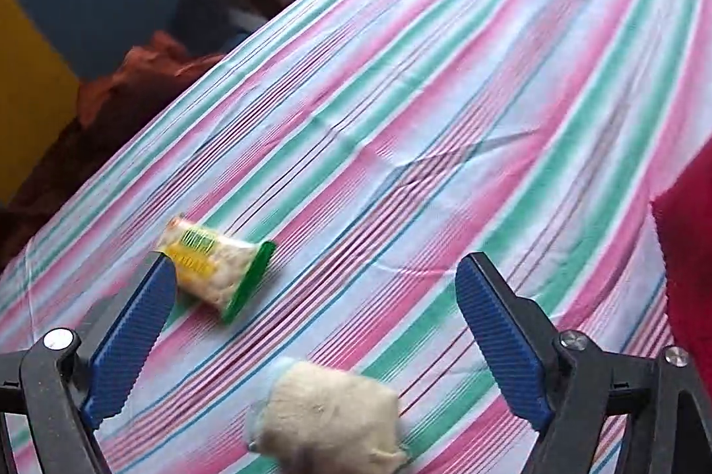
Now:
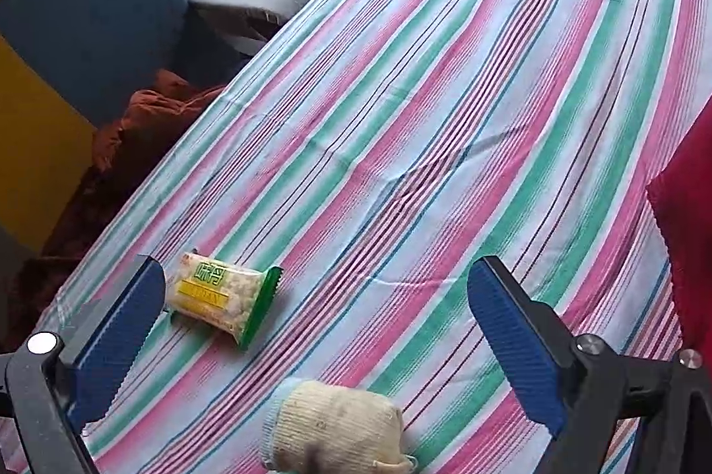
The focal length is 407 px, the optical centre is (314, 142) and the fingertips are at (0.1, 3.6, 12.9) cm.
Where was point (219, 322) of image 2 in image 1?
[205, 292]
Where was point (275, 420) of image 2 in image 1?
[266, 400]
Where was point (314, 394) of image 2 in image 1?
[311, 376]
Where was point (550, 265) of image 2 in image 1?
[553, 266]
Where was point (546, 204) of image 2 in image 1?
[553, 207]
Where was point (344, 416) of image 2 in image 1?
[342, 401]
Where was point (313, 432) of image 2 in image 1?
[309, 415]
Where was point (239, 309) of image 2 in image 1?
[228, 281]
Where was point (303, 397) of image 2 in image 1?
[299, 378]
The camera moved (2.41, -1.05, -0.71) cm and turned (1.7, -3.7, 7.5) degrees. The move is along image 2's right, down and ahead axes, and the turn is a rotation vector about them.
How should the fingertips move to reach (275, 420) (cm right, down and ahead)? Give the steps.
Match in image 1: (266, 400)
Lens distortion: too large to triangulate
Depth by eye ~ 17.3 cm
Right of the camera ~ -2.0 cm
Down from the camera ~ 14.3 cm
From the fingertips = (right, down, depth) - fingertips = (-2.0, 14.3, 17.3) - (0.1, 3.6, 12.9) = (-2.1, 10.7, 4.4) cm
Between the fingers? no
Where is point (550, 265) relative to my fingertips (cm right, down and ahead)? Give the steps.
Match in image 1: (553, 266)
Lens distortion: too large to triangulate
Depth by eye ~ 18.1 cm
Right of the camera ~ 12.5 cm
Down from the camera ~ 6.5 cm
From the fingertips = (right, down, depth) - fingertips = (12.5, 6.5, 18.1) - (0.1, 3.6, 12.9) = (12.4, 2.9, 5.2) cm
Between the fingers? no
